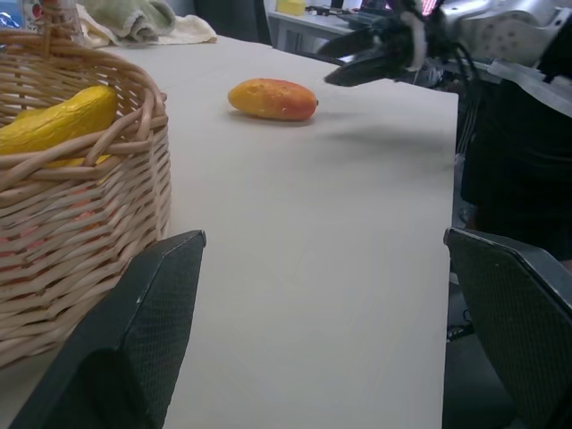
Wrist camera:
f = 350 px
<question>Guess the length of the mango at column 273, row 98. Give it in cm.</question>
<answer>about 10.7 cm</answer>
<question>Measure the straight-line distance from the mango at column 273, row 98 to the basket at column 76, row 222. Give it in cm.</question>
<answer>about 31.6 cm</answer>
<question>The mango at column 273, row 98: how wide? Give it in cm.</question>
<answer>about 4.4 cm</answer>
